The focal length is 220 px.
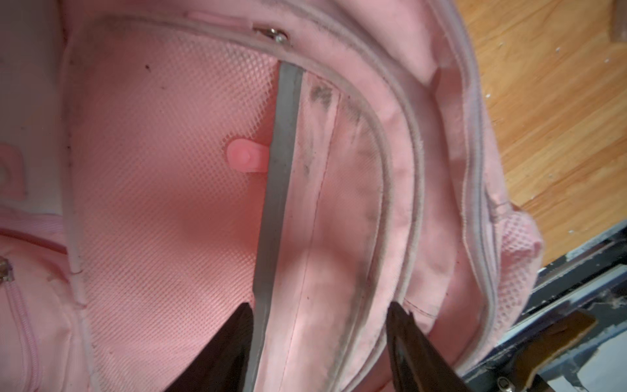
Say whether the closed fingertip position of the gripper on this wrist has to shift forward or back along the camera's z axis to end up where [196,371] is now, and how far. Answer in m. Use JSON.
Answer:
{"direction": "back", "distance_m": 0.033}

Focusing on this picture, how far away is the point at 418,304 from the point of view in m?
0.130

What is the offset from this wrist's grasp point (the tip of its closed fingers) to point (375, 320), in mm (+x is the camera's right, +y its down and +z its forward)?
(32, 16, 26)

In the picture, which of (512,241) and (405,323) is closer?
(405,323)

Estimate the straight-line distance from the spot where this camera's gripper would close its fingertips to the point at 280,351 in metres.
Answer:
0.051

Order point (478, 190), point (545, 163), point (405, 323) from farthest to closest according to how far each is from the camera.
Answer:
point (545, 163), point (478, 190), point (405, 323)

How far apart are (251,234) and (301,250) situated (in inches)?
1.02

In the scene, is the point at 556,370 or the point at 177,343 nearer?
the point at 177,343

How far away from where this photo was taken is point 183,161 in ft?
0.322

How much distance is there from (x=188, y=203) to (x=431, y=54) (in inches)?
4.79

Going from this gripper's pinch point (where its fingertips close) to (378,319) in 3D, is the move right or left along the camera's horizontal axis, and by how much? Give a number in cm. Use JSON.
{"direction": "right", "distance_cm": 3.4}

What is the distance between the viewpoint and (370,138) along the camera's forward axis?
9.0 cm

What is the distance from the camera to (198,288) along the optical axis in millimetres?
116

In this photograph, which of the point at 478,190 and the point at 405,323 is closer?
the point at 405,323

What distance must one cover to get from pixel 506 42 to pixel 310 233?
0.181 m

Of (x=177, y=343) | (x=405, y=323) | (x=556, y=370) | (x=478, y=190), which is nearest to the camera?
(x=405, y=323)

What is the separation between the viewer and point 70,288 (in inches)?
4.40

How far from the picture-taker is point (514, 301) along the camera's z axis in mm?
120

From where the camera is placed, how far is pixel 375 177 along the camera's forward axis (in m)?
0.096

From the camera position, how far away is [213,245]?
11.0 cm

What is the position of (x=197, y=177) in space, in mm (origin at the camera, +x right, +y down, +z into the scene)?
(-55, -5, 100)

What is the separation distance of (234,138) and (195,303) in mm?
86

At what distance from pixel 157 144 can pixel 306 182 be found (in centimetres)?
6.7

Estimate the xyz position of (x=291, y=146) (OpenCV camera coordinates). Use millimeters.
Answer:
(-12, -17, 94)

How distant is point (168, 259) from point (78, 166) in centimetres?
5.4

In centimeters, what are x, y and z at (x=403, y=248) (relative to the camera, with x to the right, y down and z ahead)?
(4.4, 2.9, 11.5)

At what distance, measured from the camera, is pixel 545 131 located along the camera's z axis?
170 millimetres
